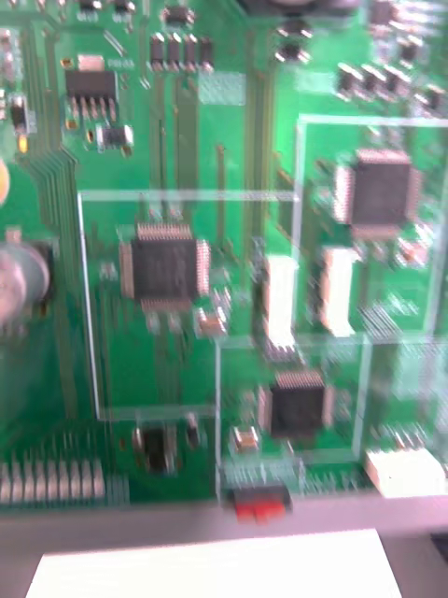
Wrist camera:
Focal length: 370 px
Guess how far the spot at <57, 514> is from the lens. Report lengths in cm. Digits only.
6.7

How far does the spot at <72, 209> sit from the spot at <214, 7>? Report lengths in cm. Digits only.
3.4

Find the distance between the spot at <352, 319> and the camera. Report lengths in cm. Digits only.
6.2

Quick check: how far is the spot at <235, 520> from the spot at <57, 514>? Report lengths in cm. Digits only.
3.4

What's the camera's distance to the spot at <235, 520>? Report lengths in cm. Digits only.
7.1

Looking at this photo, what's the depth of the spot at <189, 298>? Report lengths in cm. Digits only.
5.8

What's the distance to the spot at <72, 209> from the camera position? Report lengths in cm. Digits only.
5.4

